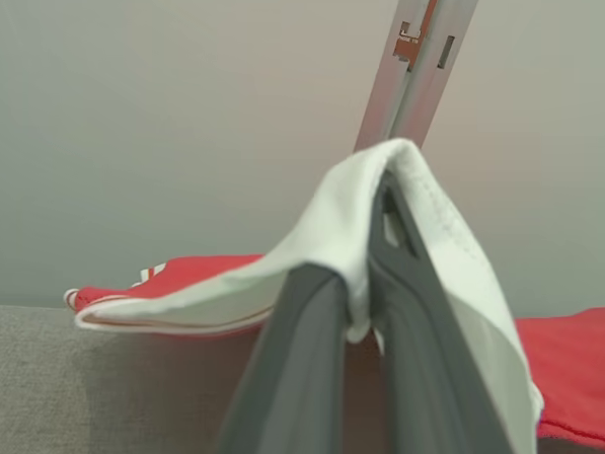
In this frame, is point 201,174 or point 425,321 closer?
point 425,321

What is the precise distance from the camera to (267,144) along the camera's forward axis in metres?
0.514

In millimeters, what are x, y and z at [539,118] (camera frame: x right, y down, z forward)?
(273, -124, 538)

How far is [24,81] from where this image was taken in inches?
17.61

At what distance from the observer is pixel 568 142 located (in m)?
0.562

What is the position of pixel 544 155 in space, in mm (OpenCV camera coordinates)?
(292, -85, 568)

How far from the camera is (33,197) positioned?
51.2cm

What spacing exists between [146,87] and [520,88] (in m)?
0.391

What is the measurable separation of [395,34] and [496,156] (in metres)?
0.197

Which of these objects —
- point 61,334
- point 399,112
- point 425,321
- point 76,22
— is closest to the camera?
point 425,321

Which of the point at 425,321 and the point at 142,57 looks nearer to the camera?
the point at 425,321

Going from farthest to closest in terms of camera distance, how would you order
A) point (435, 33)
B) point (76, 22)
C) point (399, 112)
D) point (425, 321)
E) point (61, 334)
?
point (399, 112) → point (435, 33) → point (76, 22) → point (61, 334) → point (425, 321)

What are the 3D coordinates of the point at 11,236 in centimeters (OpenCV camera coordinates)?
(-29.5, 0.8, 53.3)

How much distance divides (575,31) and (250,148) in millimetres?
369

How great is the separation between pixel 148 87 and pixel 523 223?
474 millimetres

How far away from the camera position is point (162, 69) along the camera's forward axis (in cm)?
45.7

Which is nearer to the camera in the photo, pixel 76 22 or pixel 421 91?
pixel 76 22

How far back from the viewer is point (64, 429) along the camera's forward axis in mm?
206

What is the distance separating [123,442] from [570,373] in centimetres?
24.2

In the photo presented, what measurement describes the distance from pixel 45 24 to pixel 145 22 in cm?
8.3

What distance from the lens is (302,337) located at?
0.226 feet

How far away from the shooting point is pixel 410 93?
1.656 ft

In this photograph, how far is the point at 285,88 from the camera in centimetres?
48.2
